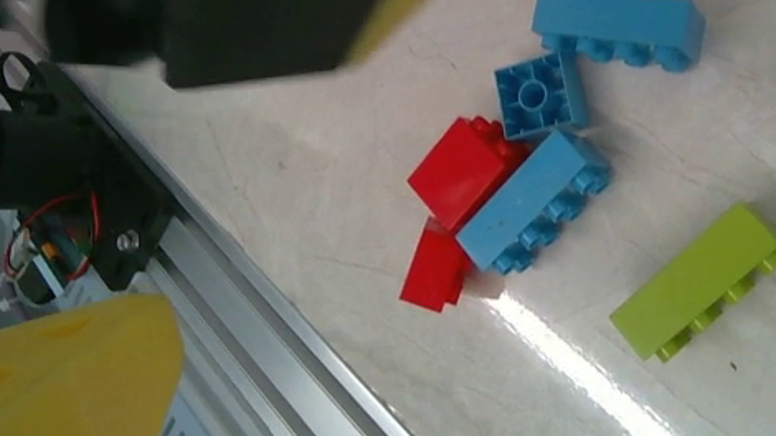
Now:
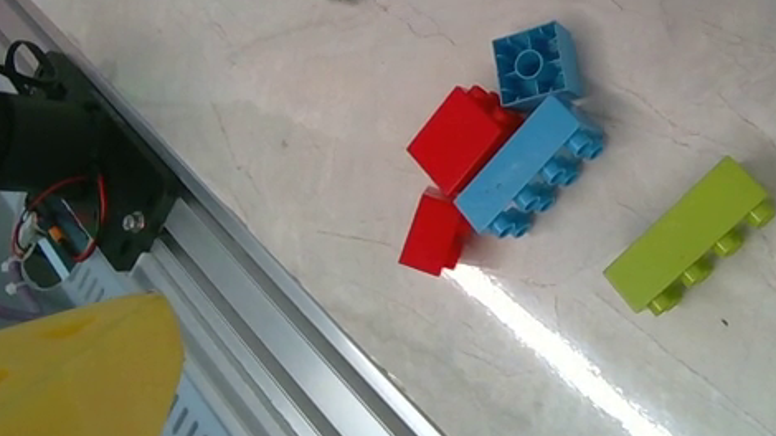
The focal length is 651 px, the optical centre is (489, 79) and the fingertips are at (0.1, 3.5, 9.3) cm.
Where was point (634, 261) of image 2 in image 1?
[643, 308]
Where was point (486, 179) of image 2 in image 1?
[489, 215]
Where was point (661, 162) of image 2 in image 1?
[669, 198]
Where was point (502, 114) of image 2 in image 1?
[506, 148]
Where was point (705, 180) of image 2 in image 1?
[716, 225]
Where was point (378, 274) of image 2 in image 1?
[378, 304]
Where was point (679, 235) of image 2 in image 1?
[689, 281]
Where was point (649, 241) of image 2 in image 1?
[658, 287]
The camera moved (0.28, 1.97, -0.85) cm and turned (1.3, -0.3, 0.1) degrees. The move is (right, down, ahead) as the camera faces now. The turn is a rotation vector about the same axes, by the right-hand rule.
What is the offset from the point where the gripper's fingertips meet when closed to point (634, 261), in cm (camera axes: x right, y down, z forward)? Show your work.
In image 1: (643, 308)
Lens distortion: small
Without the rotation = (643, 308) rotated by (-1.3, 0.3, -0.1) degrees = (648, 325)
Parallax in y = 325 - 261 = 64 px
Pixels from centre = 325 - 79 = 246 px
Depth = (focal length × move down - pixels from centre × move ahead) / parallax = (651 × 1.97 - 246 × (-0.85)) / 64 = (1282.47 - (-209.1)) / 64 = 1491.57 / 64 = 23.3 cm
Right of the camera = (x - centre x) × depth / focal length = (634 - 489) × 23.3 / 651 = 5.2 cm
Down from the camera = (y - centre y) × depth / focal length = (261 - 79) × 23.3 / 651 = 6.5 cm
Offset = (right, down, depth) - fingertips = (5.2, 6.5, 23.3) - (0.1, 3.5, 9.3) = (5.1, 3.0, 14.0) cm
If I closed now, would that point be between the fingertips? no
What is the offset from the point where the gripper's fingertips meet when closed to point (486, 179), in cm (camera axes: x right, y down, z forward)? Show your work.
In image 1: (489, 215)
Lens distortion: small
Without the rotation = (489, 215) rotated by (-1.3, 0.3, -0.1) degrees = (493, 230)
Parallax in y = 230 - 179 = 51 px
Pixels from centre = 230 - 79 = 151 px
Depth = (focal length × move down - pixels from centre × move ahead) / parallax = (651 × 1.97 - 151 × (-0.85)) / 51 = (1282.47 - (-128.35)) / 51 = 1410.82 / 51 = 27.7 cm
Right of the camera = (x - centre x) × depth / focal length = (486 - 489) × 27.7 / 651 = -0.1 cm
Down from the camera = (y - centre y) × depth / focal length = (179 - 79) × 27.7 / 651 = 4.3 cm
Offset = (right, down, depth) - fingertips = (-0.1, 4.3, 27.7) - (0.1, 3.5, 9.3) = (-0.2, 0.8, 18.4) cm
If I closed now, would that point be between the fingertips? no
